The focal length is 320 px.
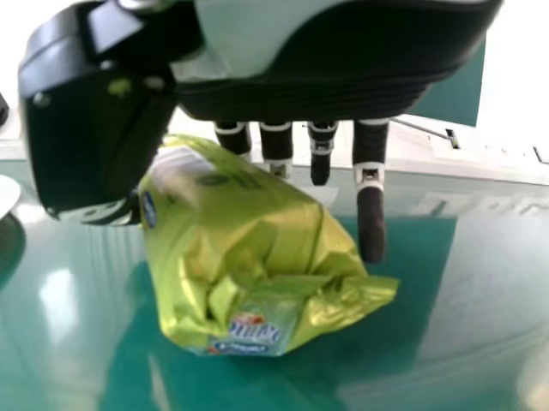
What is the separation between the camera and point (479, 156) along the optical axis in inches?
20.96

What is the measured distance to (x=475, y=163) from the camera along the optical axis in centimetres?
52.1

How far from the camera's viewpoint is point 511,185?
1.703 ft

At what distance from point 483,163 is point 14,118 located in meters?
0.770

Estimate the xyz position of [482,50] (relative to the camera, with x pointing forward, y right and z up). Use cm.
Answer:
(55.4, 39.0, 32.0)

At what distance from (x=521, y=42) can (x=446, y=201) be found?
1.817ft

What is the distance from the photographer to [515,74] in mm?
599

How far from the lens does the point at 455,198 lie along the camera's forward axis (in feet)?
1.269

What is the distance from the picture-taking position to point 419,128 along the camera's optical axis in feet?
1.661

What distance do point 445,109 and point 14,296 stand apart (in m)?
0.665

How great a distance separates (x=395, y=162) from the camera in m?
0.486

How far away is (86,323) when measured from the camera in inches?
4.85

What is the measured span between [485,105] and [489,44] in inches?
5.39

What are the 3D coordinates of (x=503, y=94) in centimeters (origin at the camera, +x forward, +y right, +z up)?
(60.4, 46.8, 24.8)

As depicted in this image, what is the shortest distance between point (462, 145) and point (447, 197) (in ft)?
0.686

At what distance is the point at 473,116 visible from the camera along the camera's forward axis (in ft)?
1.927

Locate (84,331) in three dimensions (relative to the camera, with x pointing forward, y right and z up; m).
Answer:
(0.119, -0.091, -0.055)
